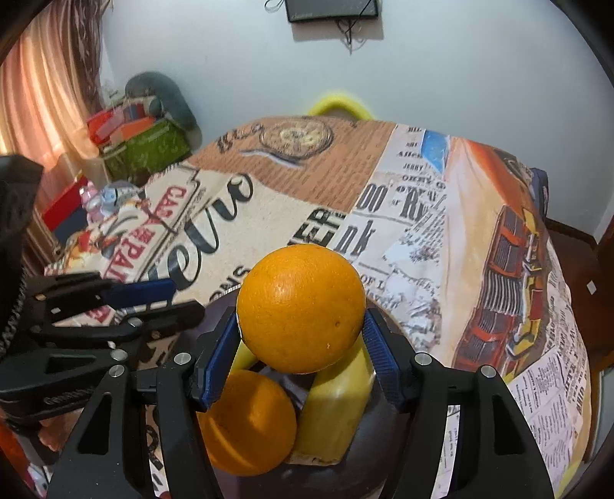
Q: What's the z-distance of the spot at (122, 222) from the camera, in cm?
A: About 28.9 centimetres.
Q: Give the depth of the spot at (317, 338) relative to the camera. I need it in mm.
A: Around 90 millimetres.
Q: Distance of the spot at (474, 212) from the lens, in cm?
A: Somewhere near 23.2 centimetres.
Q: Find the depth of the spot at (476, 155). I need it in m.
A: The camera is 0.291 metres from the spot at (476, 155).
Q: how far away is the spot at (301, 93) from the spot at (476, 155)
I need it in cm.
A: They're about 97.6 centimetres apart.
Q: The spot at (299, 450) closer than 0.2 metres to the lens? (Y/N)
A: Y.
